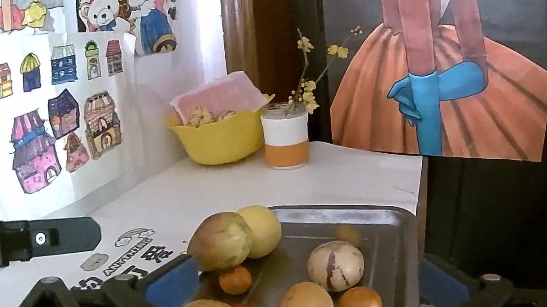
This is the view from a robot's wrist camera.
the metal tray at <389, 247> is the destination; in depth from the camera, the white-and-orange cup goes closer
The white-and-orange cup lies, in relation to the metal tray at <389, 247>, on the left side of it in the image.
For the metal tray at <389, 247> versus the white-and-orange cup in the camera frame, the vertical direction is down.
